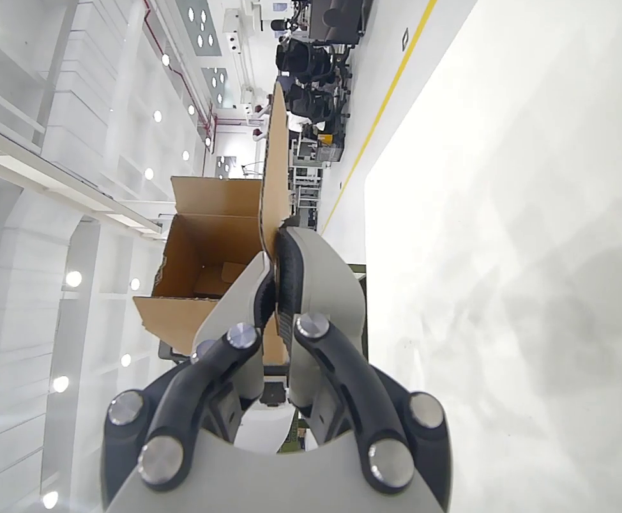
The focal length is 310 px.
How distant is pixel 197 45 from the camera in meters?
5.162

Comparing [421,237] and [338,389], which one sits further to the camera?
[421,237]

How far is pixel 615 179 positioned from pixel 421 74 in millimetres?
1690

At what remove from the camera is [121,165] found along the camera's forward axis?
437.7 centimetres

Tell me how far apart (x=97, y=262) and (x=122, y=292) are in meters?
0.666

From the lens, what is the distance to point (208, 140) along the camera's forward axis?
5.818m

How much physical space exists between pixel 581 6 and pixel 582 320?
0.206m

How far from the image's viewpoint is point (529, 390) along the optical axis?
23.0 centimetres

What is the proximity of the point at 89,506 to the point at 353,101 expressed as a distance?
5961 millimetres

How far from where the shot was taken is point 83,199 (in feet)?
11.986

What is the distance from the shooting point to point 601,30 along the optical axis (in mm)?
168

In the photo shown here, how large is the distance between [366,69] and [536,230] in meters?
2.695

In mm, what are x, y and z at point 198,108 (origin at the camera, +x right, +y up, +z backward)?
(-2186, 2895, -5642)

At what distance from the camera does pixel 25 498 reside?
3.004 metres

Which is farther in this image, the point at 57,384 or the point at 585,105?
the point at 57,384

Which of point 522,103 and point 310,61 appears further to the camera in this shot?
point 310,61

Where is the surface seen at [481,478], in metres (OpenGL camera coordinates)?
(0.157, -0.203, -0.275)

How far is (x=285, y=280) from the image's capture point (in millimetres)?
115

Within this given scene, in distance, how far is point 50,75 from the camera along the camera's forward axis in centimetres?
311.4

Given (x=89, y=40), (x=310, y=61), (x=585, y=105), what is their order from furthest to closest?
(x=89, y=40), (x=310, y=61), (x=585, y=105)

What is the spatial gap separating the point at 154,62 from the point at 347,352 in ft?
20.713

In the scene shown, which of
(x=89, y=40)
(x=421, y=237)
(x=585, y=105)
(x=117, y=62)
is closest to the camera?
(x=585, y=105)

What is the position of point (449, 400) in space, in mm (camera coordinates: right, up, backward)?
(153, -157, -336)
